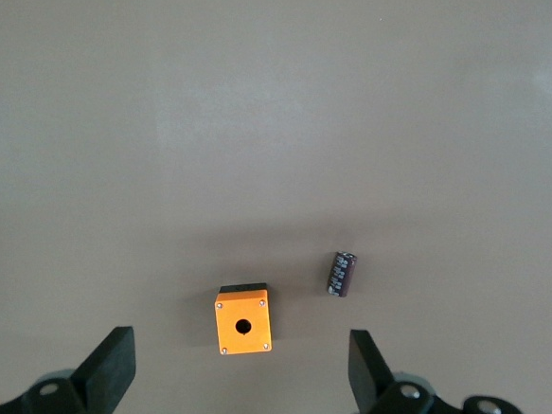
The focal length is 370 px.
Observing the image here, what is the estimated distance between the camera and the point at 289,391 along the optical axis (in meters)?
0.585

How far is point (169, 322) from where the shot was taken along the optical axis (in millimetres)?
566

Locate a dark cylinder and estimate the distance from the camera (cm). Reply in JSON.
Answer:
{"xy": [343, 274], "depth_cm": 53.8}

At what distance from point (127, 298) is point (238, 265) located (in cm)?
17.9

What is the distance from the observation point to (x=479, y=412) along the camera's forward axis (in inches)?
3.77

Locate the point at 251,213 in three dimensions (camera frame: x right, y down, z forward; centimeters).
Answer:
(-3.7, 1.0, 54.9)

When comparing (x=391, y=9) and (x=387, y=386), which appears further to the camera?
(x=391, y=9)

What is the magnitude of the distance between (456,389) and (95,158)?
26.39 inches

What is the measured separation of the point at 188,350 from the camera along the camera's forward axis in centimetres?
57.2

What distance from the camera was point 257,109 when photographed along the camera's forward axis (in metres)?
0.530

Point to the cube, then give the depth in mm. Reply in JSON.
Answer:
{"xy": [244, 323], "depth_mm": 521}

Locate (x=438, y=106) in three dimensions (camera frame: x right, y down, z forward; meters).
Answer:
(0.238, -0.147, 0.537)

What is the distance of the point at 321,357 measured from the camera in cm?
58.0

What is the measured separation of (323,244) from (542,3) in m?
0.465

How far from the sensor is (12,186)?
1.749 ft

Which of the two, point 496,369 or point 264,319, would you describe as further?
point 496,369

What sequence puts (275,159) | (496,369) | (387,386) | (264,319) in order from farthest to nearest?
(496,369) > (275,159) > (264,319) > (387,386)

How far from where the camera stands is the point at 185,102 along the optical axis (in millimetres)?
526

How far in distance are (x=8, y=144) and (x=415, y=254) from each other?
629 millimetres
